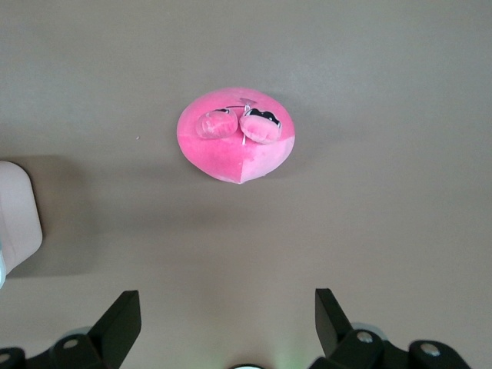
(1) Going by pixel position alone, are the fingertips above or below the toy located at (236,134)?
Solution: below
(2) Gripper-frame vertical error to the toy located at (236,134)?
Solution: 10.1 centimetres up
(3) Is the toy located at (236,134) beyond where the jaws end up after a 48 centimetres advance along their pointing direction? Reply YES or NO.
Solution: NO
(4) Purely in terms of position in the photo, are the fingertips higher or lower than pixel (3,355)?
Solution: higher
